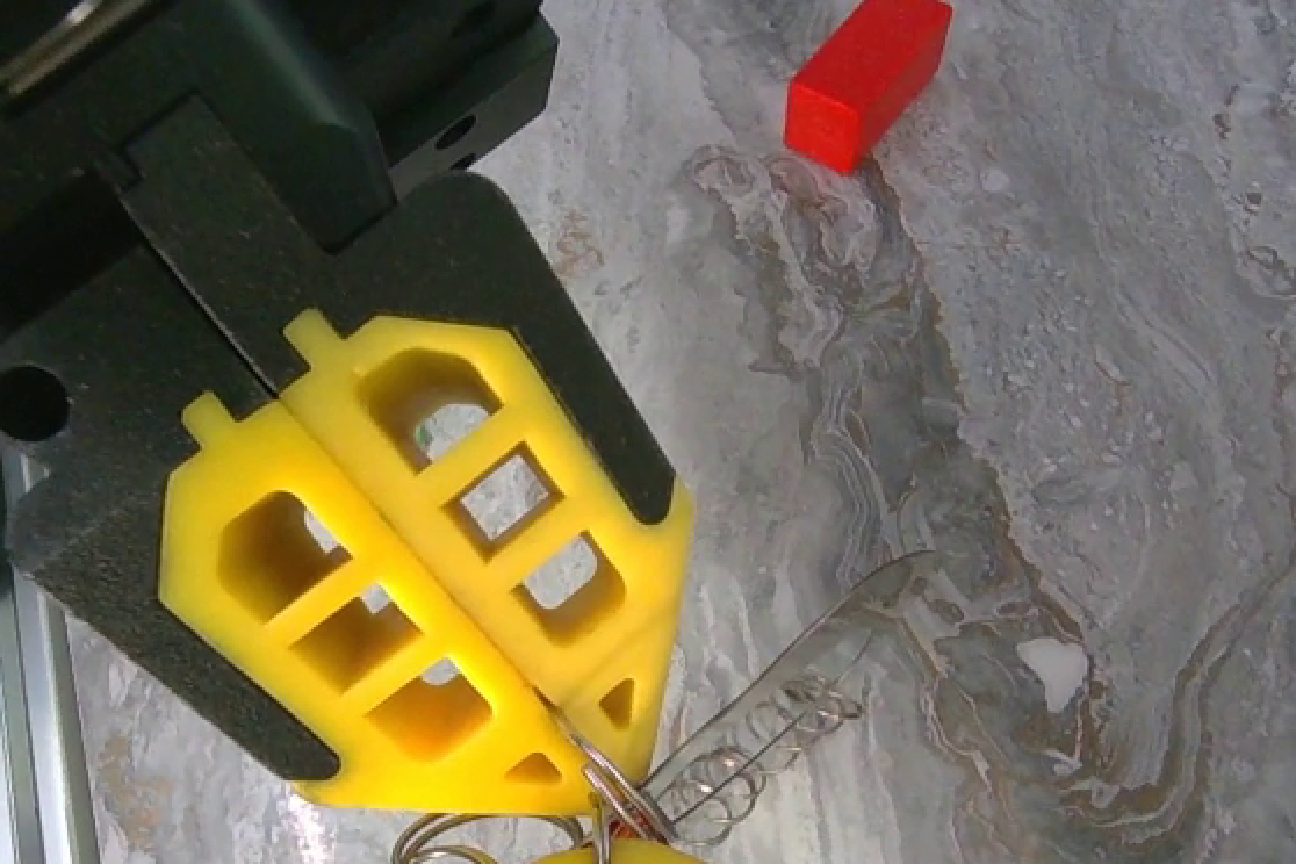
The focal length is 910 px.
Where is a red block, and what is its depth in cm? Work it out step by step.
Pixel: (883, 54)
Edges: (830, 42), (904, 106)
Apparent size = √((904 - 830)² + (106 - 42)²) = 98 px
Real size ≈ 3.6 cm
Distance from the camera = focal length · real size / apparent size = 910 · 3.6 / 98 = 33.4 cm
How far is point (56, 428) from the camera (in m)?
0.076
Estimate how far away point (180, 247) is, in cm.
7.1
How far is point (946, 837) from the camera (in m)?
0.252
